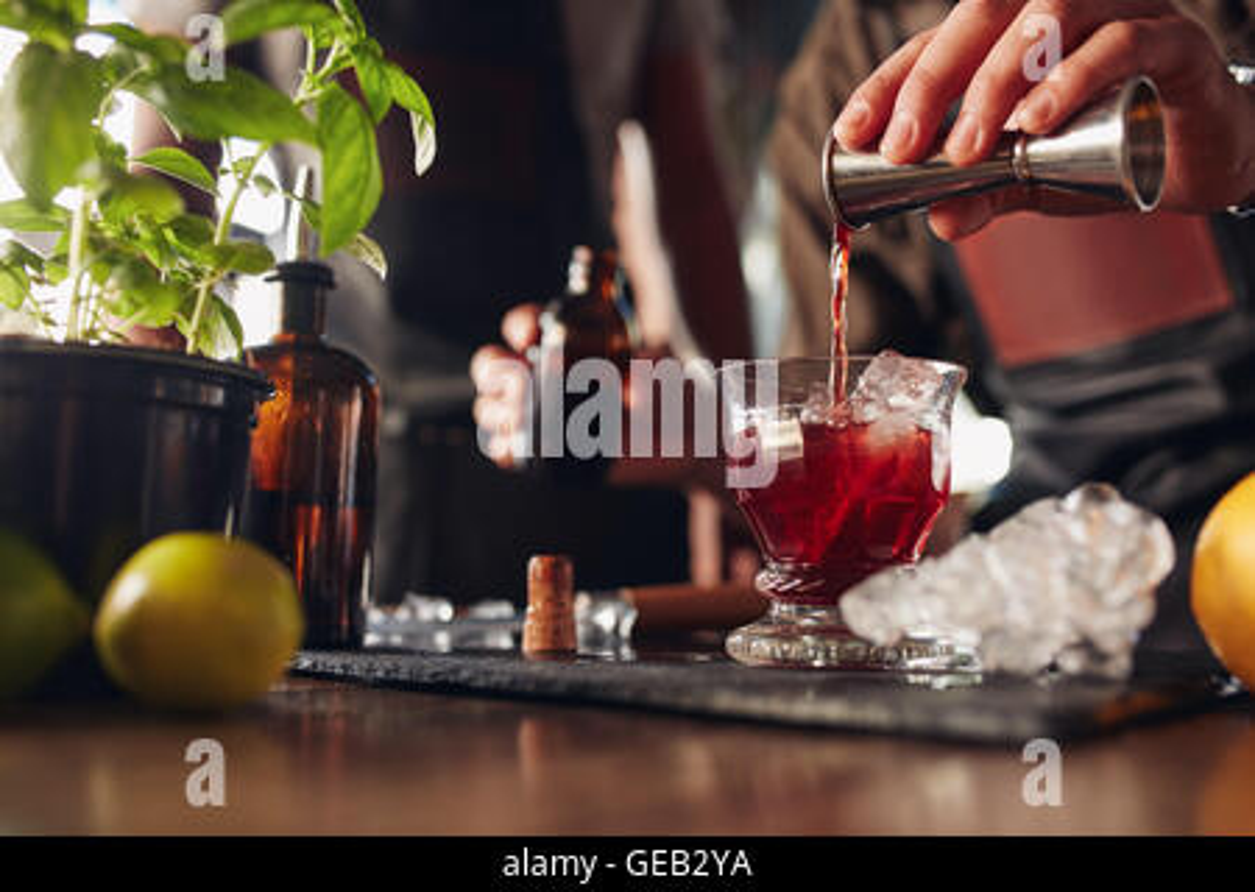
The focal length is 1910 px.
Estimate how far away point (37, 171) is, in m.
0.519
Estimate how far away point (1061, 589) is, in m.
0.523
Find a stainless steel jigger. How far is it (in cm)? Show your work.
Location: (1050, 160)
Opposite edges: (826, 193), (1164, 140)
Size in pixels = sqrt((1164 - 826)**2 + (193 - 140)**2) = 342 px
Real size ~ 10.9 cm
Depth = focal length * real size / size in pixels = 1910 * 10.9 / 342 = 60.9 cm
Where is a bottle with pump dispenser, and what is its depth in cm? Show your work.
Location: (316, 452)
Opposite edges: (305, 168), (333, 648)
Size in pixels = sqrt((333 - 305)**2 + (648 - 168)**2) = 481 px
Real size ~ 17.4 cm
Depth = focal length * real size / size in pixels = 1910 * 17.4 / 481 = 69.1 cm
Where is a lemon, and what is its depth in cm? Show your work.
Location: (199, 623)
Opposite edges: (96, 636), (299, 609)
Size in pixels = sqrt((299 - 96)**2 + (636 - 609)**2) = 205 px
Real size ~ 5.6 cm
Depth = focal length * real size / size in pixels = 1910 * 5.6 / 205 = 52.2 cm
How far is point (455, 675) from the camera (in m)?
0.587
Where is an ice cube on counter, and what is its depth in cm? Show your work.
Location: (1033, 589)
Opposite edges: (846, 620), (1172, 561)
Size in pixels = sqrt((1172 - 846)**2 + (620 - 561)**2) = 331 px
Real size ~ 9.2 cm
Depth = focal length * real size / size in pixels = 1910 * 9.2 / 331 = 53.1 cm
